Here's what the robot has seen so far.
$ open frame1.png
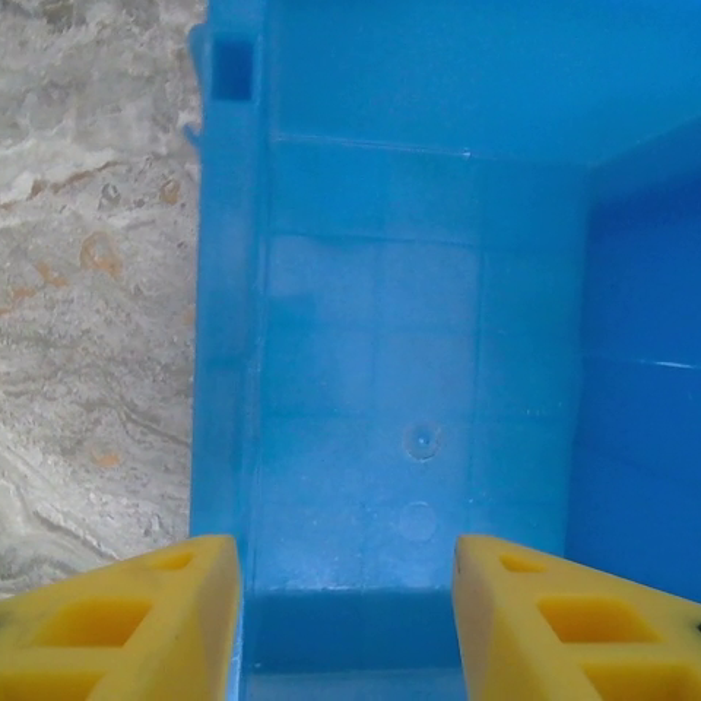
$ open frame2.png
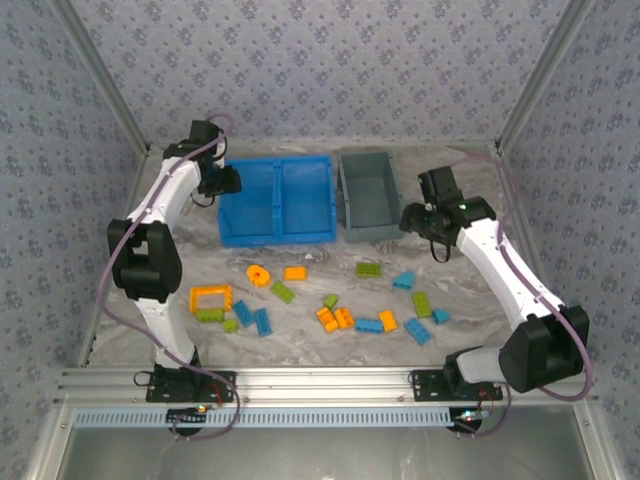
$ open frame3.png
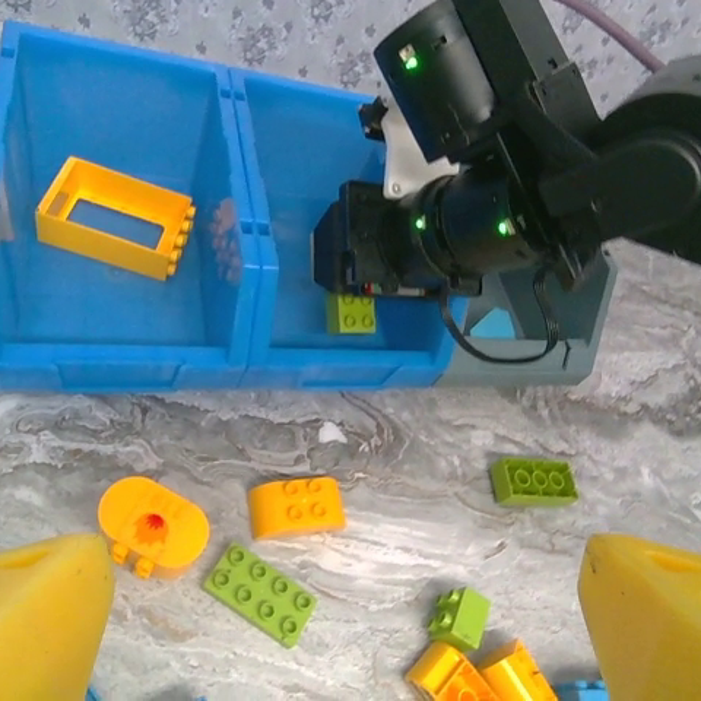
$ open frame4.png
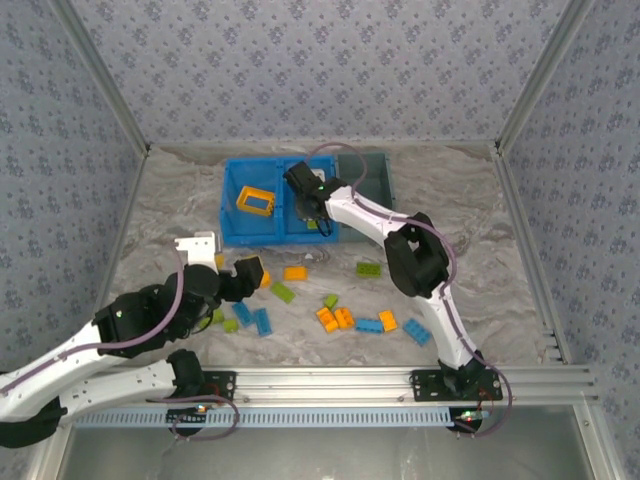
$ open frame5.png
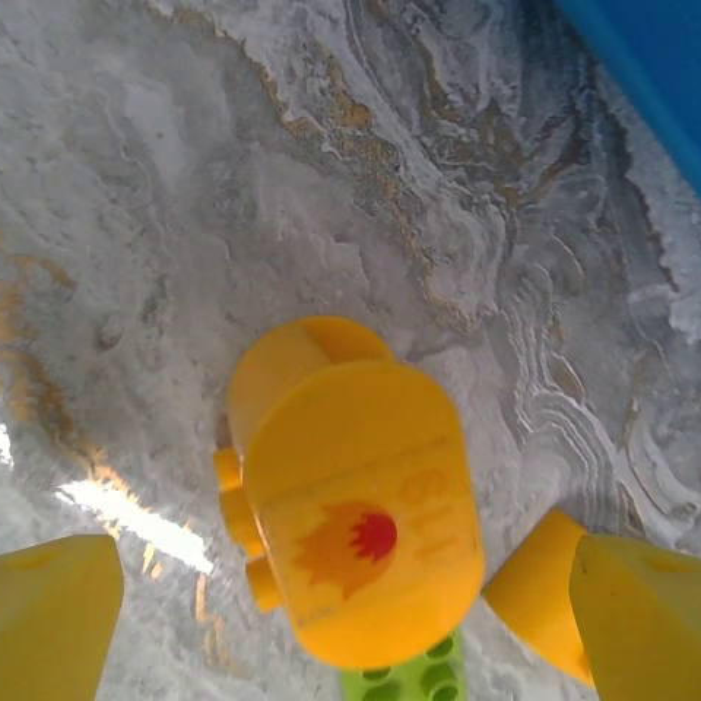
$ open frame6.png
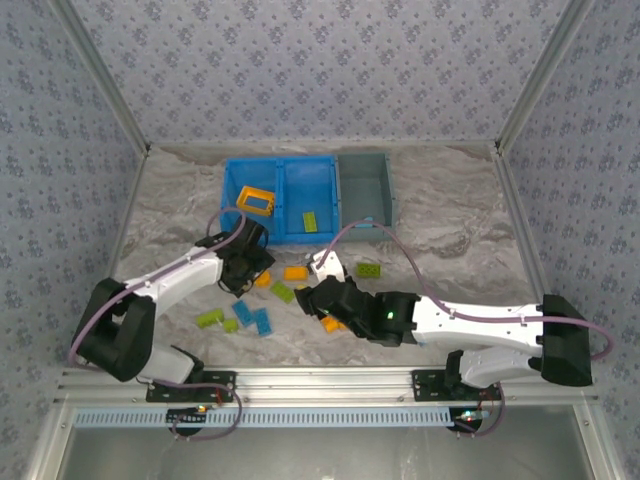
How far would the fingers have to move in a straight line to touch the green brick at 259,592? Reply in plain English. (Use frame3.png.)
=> Looks like 27.2 centimeters.
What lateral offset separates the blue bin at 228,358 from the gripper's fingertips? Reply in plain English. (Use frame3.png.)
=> Just about 7.3 centimeters to the left.
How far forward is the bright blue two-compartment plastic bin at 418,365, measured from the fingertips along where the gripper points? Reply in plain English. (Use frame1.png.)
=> About 12.8 centimeters.
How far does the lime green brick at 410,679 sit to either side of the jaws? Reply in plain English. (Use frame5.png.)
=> Probably 1.7 centimeters to the right.
